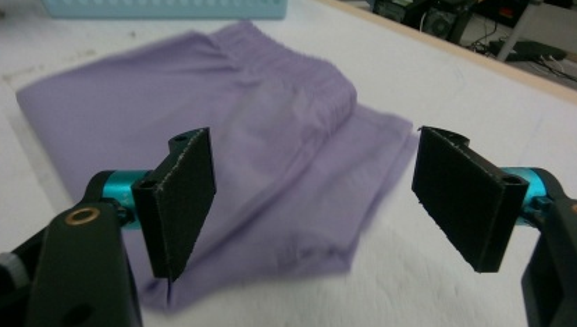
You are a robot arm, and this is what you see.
Question: Is point <413, 226> less than 4.9 inches out from the lens? Return a boolean.
Answer: false

Question: What's the z-distance of the cloth at <225, 137> from the camera?
Answer: approximately 7.2 inches

Question: What distance separates point <563, 17> from the camera?
Answer: approximately 49.7 inches

